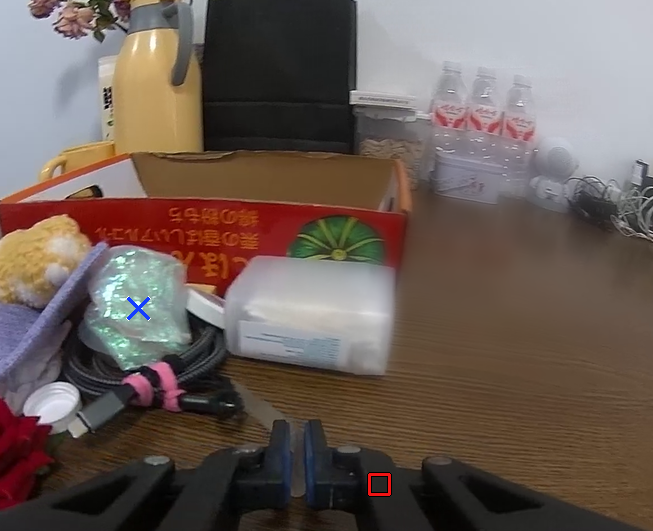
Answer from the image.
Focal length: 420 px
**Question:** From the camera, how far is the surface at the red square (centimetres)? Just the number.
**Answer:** 7.5

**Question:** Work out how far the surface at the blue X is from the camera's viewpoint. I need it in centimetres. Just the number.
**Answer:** 18.3

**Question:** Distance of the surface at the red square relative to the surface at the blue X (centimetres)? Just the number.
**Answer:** 14.9

